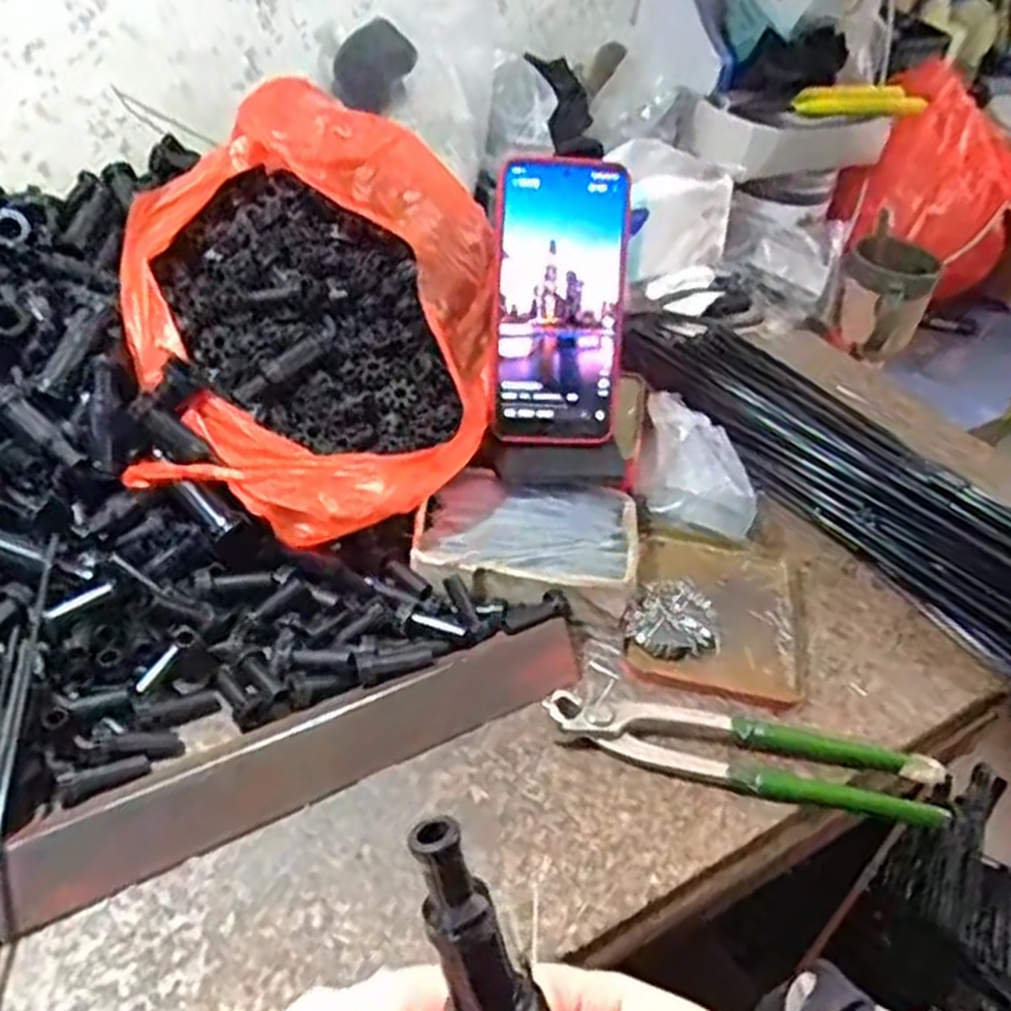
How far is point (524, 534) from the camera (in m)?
0.519
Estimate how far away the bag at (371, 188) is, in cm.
52.8
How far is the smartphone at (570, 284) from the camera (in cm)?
53.7
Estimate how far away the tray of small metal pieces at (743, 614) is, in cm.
53.1
